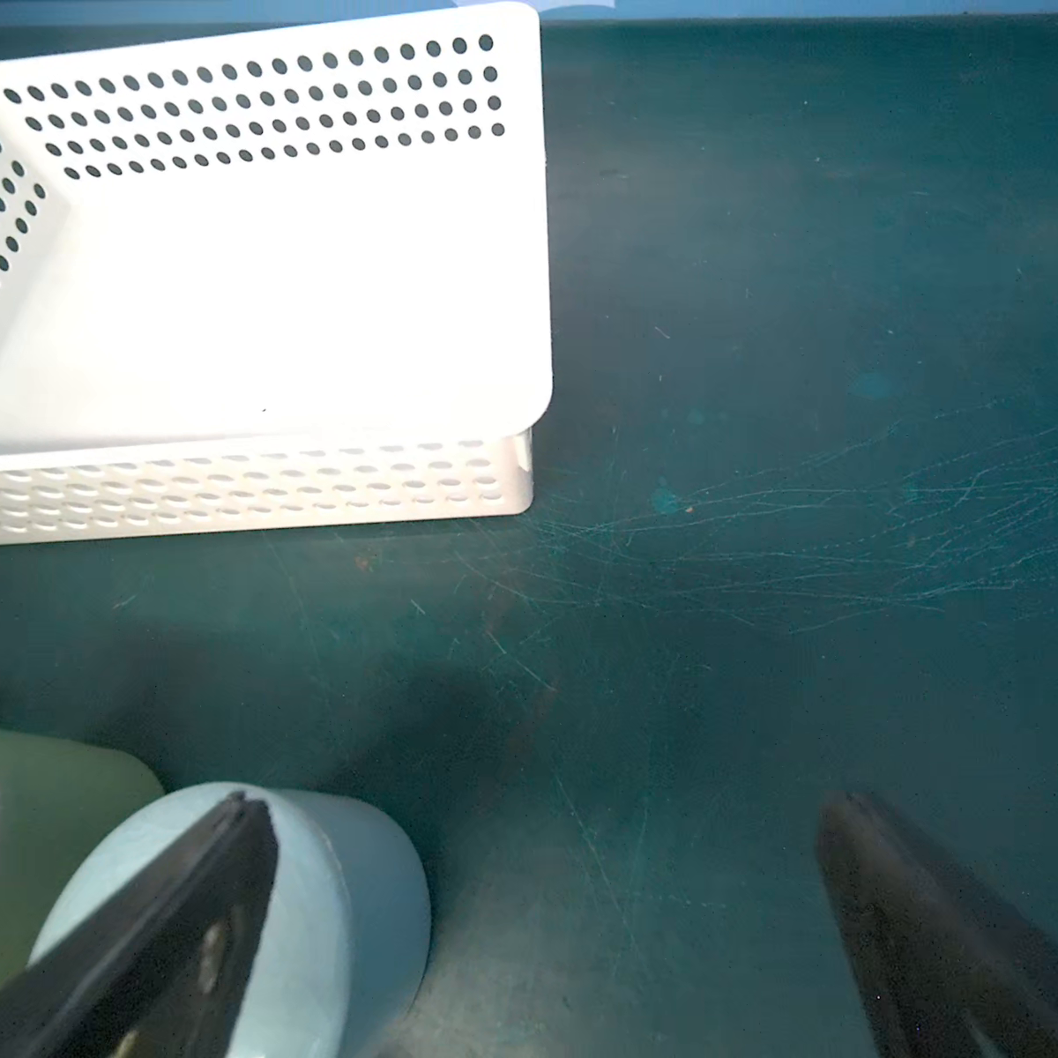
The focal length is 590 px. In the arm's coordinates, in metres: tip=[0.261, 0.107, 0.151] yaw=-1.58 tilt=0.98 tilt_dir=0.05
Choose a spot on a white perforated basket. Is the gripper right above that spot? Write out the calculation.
White perforated basket: at (220, 317)
Spot straight below the gripper: (568, 860)
Gap right in the image ~ -0.201 m
Gap up in the image ~ 0.262 m
Image right, in the arm's axes = (cos(yaw), sin(yaw)) = (cos(-1.58), sin(-1.58)) = (-0.009, -1.000)
Image up, in the arm's axes = (-sin(yaw), cos(yaw)) = (1.000, -0.009)
Move = gap right * image right + gap up * image up = -0.201 * (-0.009, -1.000) + 0.262 * (1.000, -0.009) = (0.264, 0.199) m
Goal = tip + move = (0.261, 0.107) + (0.264, 0.199) = (0.525, 0.306) m
Distance to move = sqrt(0.264**2 + 0.199**2) = 0.331 m
Lined up (within 0.02 m)? 0.331 >= 0.02, so no
